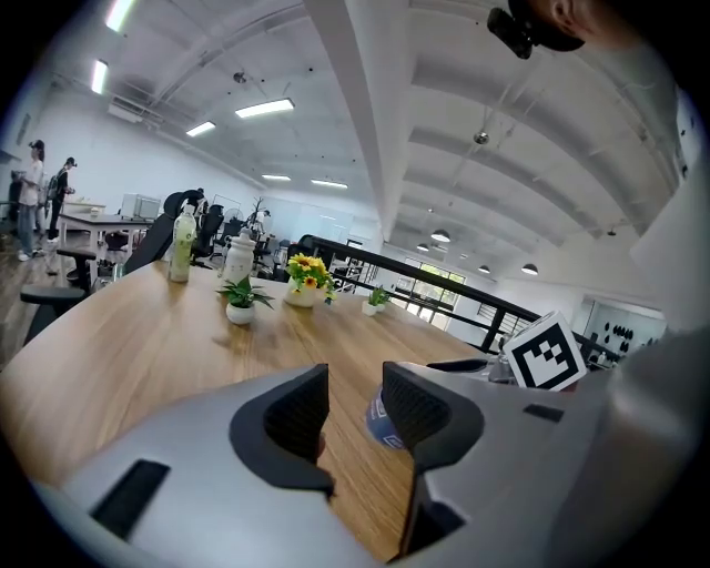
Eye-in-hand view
In this image, the depth of the surface at (381, 158) is roughly 1.70 meters.
The surface at (205, 324) and the surface at (381, 158) are 2.22 meters apart.
The surface at (460, 262) is at a depth of 5.39 meters.
The distance between the camera and the surface at (204, 251) comes out to 1.98 meters.
